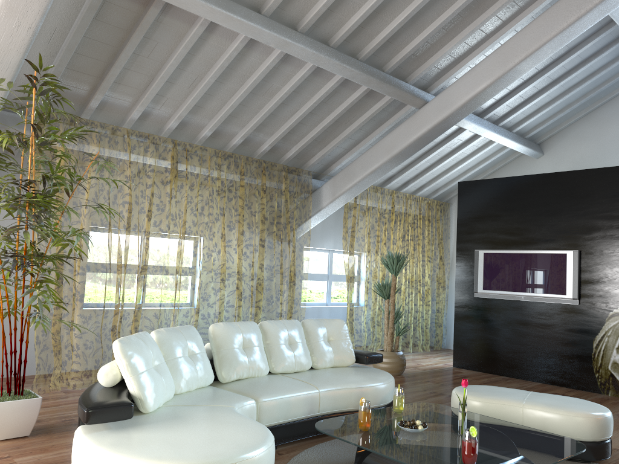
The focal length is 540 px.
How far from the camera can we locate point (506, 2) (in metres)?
5.35

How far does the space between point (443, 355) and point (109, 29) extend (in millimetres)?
6666

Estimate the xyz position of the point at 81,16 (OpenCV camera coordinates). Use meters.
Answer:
(-1.79, -1.69, 4.21)

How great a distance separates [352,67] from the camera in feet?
17.6

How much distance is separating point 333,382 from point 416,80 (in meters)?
3.68

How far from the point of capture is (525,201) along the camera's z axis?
6.91 m

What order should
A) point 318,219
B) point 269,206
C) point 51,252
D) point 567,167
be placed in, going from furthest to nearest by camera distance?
point 269,206
point 51,252
point 567,167
point 318,219

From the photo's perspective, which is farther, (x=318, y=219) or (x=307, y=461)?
(x=318, y=219)

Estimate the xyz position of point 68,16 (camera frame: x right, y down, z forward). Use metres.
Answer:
(-1.90, -1.71, 4.24)

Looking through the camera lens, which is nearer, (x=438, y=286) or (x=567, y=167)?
(x=567, y=167)

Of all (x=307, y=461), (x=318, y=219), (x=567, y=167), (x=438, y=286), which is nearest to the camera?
(x=307, y=461)

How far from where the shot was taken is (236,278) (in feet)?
36.8

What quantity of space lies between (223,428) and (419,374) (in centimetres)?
446

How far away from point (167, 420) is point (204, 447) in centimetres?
47

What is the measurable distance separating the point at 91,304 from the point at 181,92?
5.83 meters

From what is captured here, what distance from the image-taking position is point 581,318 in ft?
20.7

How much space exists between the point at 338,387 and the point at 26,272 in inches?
90.9

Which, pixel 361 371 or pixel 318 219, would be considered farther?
pixel 318 219

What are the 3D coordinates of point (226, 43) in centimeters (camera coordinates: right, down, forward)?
(-77, -174, 494)

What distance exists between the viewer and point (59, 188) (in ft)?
11.8

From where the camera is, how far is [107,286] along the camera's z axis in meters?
9.71

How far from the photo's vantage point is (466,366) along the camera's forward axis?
23.9 ft

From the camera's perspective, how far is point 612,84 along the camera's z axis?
7.57m
